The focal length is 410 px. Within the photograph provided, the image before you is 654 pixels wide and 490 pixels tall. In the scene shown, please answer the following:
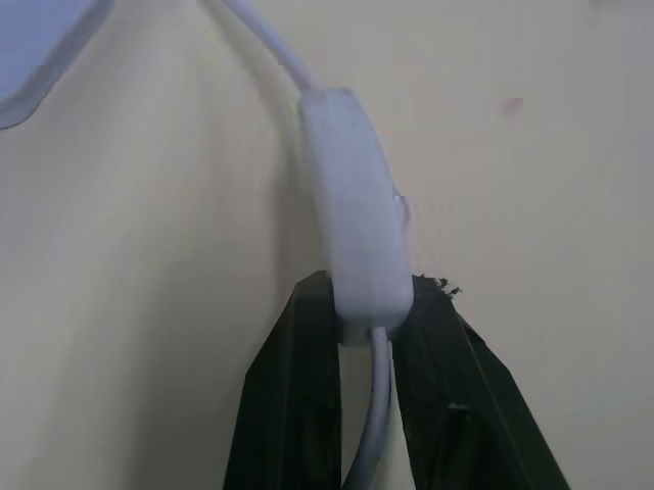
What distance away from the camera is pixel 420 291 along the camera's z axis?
7.8cm

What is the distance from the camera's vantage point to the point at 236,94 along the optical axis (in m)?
0.152

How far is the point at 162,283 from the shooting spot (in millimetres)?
112

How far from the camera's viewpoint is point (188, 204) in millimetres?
124

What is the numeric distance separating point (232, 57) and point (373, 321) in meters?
0.130

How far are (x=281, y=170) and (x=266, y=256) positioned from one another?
31 millimetres

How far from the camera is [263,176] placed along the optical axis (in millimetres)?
131

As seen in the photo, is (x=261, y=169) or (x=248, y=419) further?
(x=261, y=169)

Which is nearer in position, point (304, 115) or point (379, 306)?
point (379, 306)

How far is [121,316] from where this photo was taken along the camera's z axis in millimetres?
107

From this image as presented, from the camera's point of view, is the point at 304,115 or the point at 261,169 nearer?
the point at 304,115

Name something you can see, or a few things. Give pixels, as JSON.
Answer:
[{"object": "cord", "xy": [370, 428]}]

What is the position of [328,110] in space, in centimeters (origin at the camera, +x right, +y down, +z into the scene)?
(0.0, -3.0, 9.0)

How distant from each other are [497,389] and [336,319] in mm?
29

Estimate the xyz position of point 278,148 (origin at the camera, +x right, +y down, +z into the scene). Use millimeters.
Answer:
(-16, -33, 137)

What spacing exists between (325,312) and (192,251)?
0.062m

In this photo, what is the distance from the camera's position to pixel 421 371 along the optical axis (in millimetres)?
66

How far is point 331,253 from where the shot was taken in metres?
0.079
